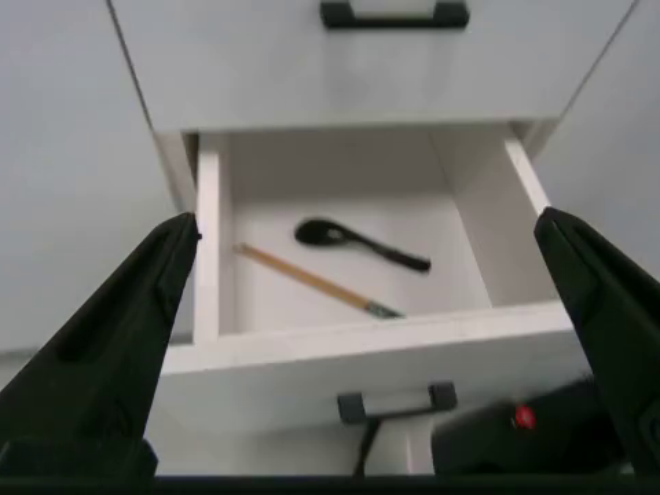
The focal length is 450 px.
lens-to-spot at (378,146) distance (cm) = 57.5
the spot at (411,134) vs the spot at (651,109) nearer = spot at (651,109)
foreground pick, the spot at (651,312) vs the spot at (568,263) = spot at (651,312)
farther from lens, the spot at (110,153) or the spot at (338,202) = spot at (338,202)
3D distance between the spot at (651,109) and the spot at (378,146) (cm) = 28.9
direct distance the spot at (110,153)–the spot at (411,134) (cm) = 37.3
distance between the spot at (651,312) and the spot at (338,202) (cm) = 44.7
